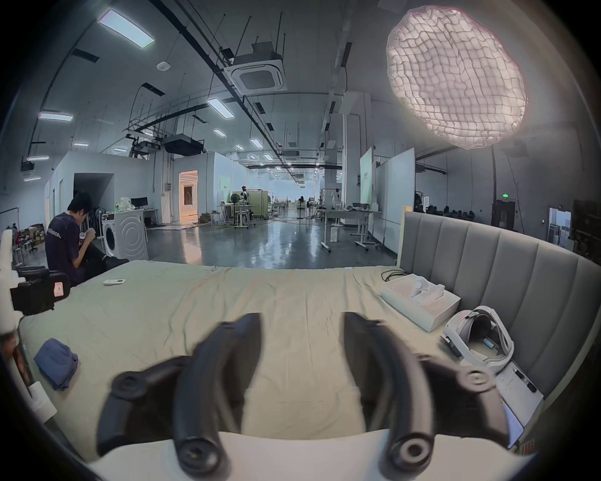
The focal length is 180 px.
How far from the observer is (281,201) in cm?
687.4

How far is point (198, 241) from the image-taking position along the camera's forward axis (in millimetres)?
3910

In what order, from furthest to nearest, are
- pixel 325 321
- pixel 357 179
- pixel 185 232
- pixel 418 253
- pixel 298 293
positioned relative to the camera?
pixel 357 179 → pixel 185 232 → pixel 418 253 → pixel 298 293 → pixel 325 321

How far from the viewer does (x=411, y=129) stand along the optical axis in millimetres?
5259

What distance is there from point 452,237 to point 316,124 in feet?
25.226

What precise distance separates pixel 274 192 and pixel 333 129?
142.05 inches

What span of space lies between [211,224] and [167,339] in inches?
254.96

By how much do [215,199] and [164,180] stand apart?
2.595m

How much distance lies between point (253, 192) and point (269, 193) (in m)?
0.673

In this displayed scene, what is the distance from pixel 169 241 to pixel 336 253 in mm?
4123

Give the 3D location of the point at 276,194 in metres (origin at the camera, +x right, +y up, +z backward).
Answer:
(-0.964, 1.889, -7.118)

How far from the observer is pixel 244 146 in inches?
277.02

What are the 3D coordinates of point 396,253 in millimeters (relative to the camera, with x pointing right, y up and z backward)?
(1733, -224, -2909)

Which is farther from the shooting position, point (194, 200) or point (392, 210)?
point (194, 200)

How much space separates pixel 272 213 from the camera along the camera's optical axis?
22.519 feet

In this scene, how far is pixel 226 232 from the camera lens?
494.4cm

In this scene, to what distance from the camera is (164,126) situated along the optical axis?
15.368ft

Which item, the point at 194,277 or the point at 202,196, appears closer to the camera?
the point at 194,277

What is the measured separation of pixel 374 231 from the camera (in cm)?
424.4

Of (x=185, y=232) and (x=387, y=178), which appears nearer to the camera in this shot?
(x=387, y=178)

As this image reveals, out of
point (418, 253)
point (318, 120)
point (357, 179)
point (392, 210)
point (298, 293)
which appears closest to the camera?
point (298, 293)

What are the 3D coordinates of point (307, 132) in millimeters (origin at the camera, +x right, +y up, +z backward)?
(299, 4739, -6887)

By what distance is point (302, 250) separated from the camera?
3.343m
